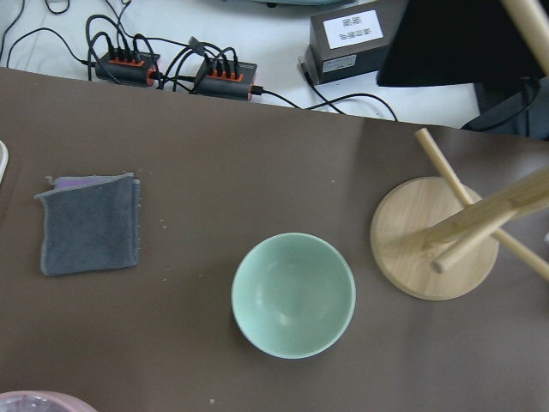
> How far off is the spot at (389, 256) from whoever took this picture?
I'd estimate 489 millimeters.
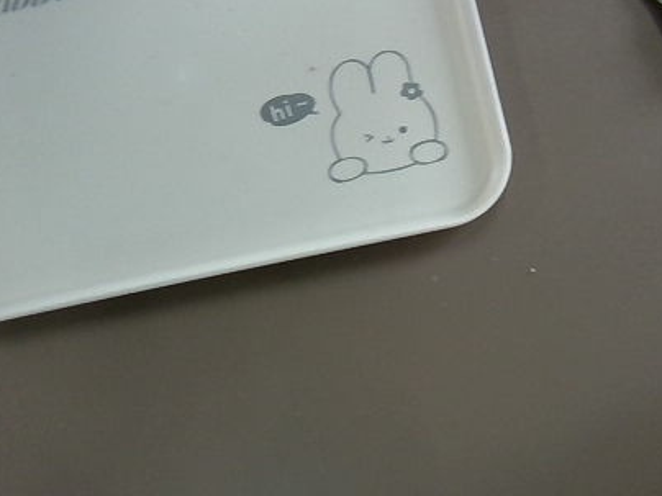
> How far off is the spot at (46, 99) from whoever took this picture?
I'd estimate 416 millimeters.
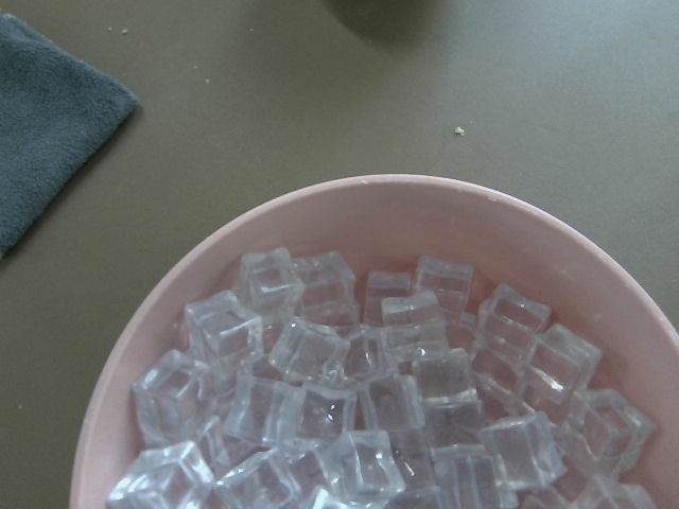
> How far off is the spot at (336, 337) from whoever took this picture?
I'd estimate 209 millimeters.
